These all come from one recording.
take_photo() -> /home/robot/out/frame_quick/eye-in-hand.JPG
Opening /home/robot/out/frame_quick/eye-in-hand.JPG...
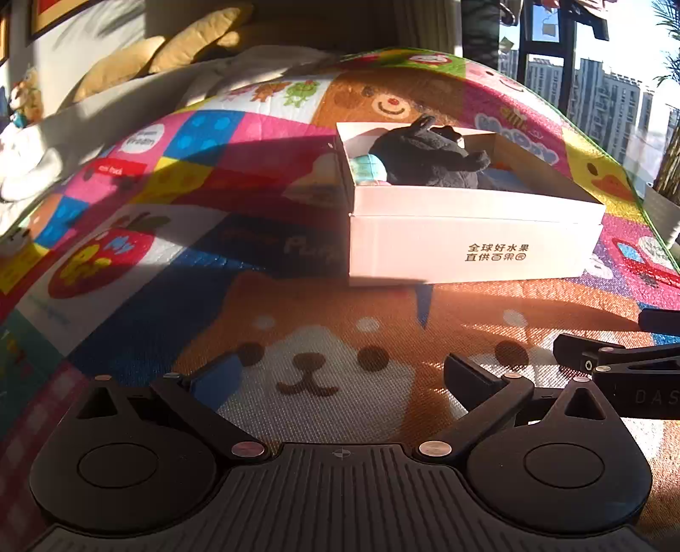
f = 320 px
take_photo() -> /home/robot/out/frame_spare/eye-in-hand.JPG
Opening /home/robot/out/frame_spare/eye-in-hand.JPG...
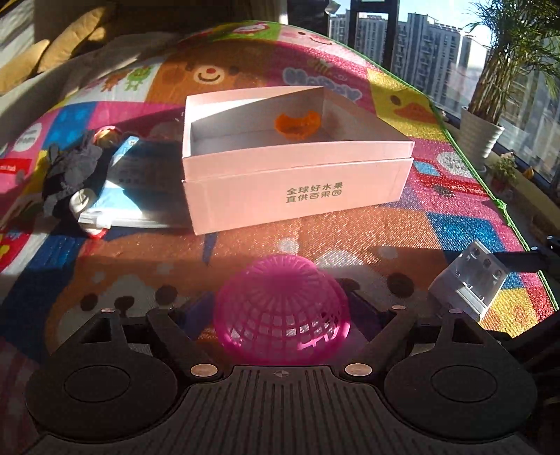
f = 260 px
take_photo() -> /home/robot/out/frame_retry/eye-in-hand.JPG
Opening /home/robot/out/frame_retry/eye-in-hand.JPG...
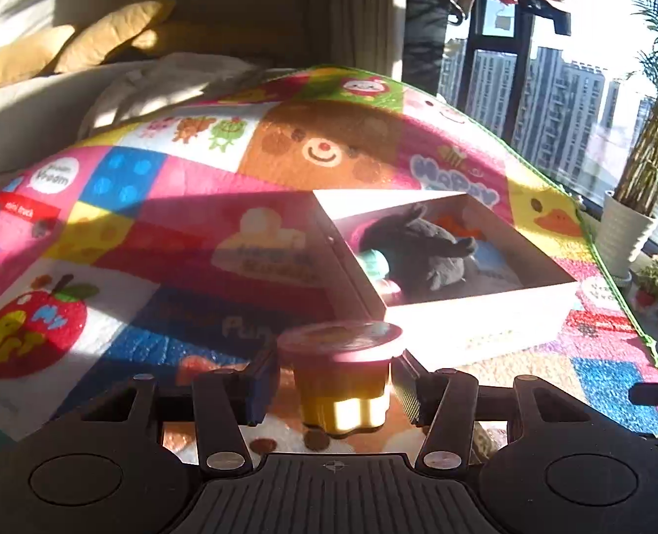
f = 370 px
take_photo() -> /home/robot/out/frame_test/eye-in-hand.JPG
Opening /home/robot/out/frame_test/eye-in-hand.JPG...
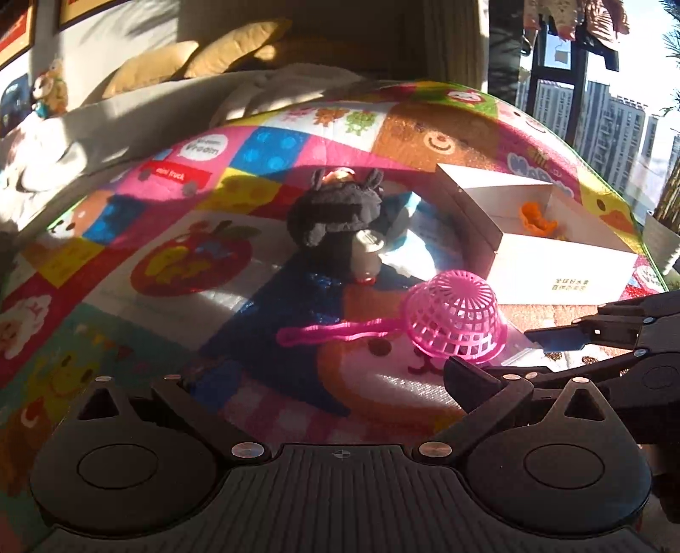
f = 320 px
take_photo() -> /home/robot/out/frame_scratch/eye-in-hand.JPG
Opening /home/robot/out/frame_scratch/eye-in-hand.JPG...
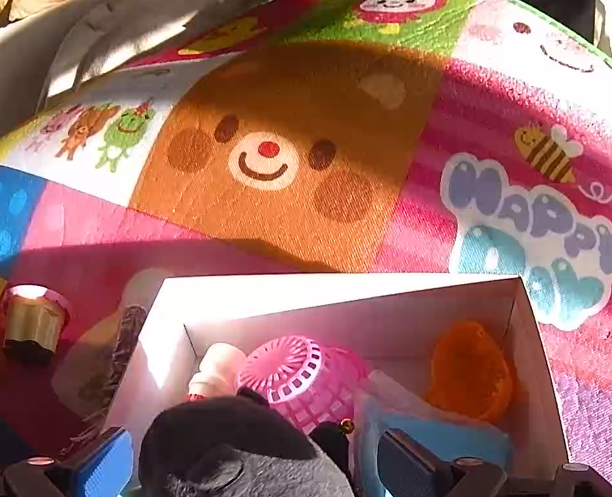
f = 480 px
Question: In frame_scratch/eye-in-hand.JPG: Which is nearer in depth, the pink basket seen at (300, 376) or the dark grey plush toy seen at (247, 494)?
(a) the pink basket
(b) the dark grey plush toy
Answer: b

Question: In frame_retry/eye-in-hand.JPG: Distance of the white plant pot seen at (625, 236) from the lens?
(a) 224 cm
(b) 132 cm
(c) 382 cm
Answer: b

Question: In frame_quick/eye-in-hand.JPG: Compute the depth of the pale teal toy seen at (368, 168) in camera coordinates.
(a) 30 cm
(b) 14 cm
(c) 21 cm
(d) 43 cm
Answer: c

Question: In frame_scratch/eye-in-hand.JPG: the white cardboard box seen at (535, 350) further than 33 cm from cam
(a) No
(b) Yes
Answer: a

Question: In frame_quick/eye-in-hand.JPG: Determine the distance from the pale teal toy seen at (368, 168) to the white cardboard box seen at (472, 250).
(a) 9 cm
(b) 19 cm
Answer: a

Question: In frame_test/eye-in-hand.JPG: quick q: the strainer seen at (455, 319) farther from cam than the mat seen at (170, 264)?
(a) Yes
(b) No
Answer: b

